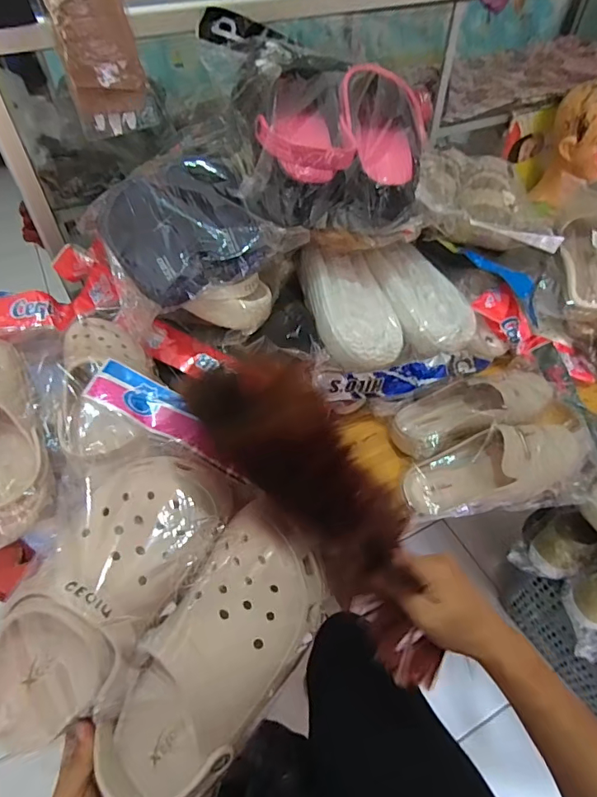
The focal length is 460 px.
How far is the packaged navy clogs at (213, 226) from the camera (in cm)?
56.8
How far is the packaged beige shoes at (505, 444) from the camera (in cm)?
60.7
